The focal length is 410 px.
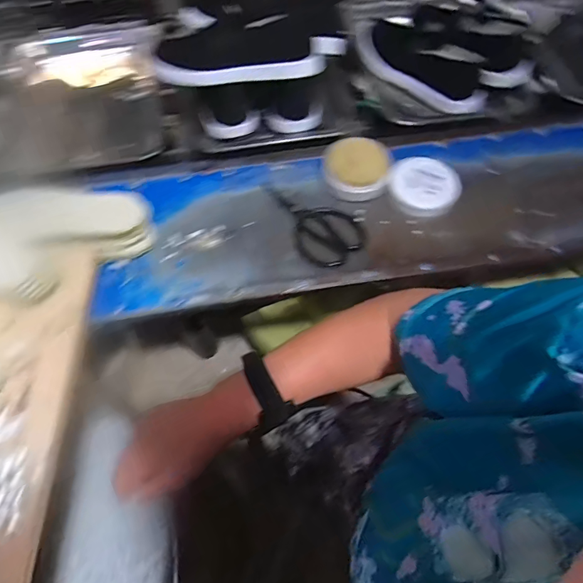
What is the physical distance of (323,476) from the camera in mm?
500

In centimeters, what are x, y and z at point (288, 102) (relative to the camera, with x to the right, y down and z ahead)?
(-0.5, -30.2, 64.7)

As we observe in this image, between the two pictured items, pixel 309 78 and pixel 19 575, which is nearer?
pixel 19 575

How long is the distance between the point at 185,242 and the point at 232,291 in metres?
0.119

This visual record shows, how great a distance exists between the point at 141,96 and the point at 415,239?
0.542 m

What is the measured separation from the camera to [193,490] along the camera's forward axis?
2.968ft

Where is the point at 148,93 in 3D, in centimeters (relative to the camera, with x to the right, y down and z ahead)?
(-25.8, -35.6, 72.1)

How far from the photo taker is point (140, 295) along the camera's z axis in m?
0.575

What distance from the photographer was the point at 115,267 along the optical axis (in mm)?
591

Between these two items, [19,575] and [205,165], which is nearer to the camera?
[19,575]

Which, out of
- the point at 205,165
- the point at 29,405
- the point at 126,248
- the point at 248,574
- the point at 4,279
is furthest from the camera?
the point at 248,574

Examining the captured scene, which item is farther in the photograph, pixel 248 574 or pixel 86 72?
pixel 248 574

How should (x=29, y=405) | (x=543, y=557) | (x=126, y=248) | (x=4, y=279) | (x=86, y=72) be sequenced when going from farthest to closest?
1. (x=86, y=72)
2. (x=126, y=248)
3. (x=4, y=279)
4. (x=29, y=405)
5. (x=543, y=557)

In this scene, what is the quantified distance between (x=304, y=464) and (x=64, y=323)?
1.154ft

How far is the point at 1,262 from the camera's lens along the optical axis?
1.722ft

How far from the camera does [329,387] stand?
37.7 centimetres

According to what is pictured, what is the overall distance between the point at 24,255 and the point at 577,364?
59.9cm

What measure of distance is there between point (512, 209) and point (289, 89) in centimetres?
39.6

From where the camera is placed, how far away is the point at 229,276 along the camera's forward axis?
1.986 feet

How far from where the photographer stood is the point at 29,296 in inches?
19.26

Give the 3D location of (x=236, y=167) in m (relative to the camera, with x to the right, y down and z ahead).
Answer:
(-0.094, -0.209, 0.683)

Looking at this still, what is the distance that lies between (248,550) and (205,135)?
84.1 centimetres

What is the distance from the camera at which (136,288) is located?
1.907 feet
